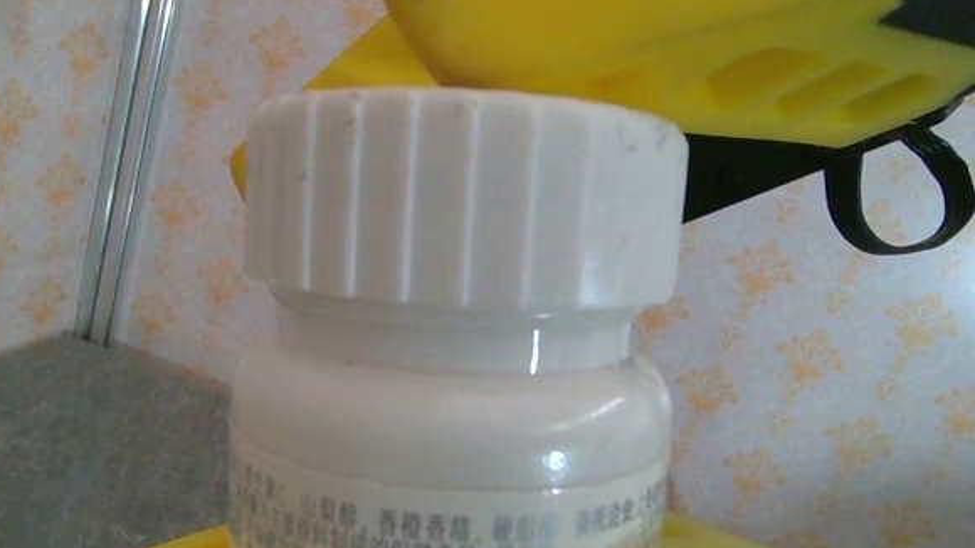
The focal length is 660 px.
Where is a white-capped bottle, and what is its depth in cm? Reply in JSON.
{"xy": [446, 463], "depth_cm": 4.6}
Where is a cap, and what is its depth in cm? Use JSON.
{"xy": [463, 199], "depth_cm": 4.5}
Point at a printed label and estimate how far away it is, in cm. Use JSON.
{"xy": [437, 535], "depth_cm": 4.7}
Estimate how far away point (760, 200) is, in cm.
58.0
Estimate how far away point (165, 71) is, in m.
0.662
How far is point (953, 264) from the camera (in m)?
0.561
